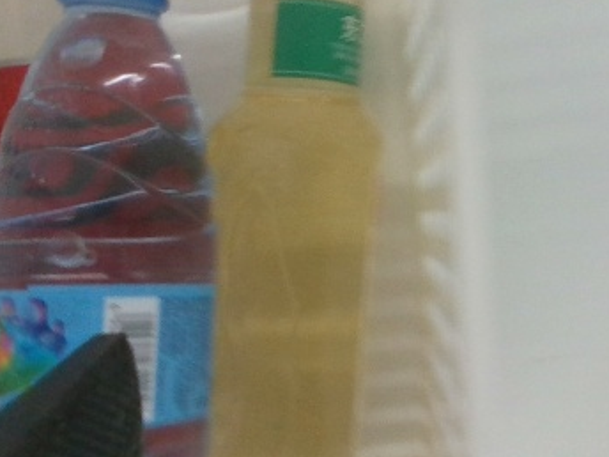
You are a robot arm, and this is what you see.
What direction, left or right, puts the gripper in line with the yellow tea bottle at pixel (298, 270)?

Left

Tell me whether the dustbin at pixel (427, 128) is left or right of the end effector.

Right

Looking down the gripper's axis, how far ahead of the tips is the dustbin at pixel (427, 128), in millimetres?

200 mm

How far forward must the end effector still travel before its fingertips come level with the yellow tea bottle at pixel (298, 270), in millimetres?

115 mm

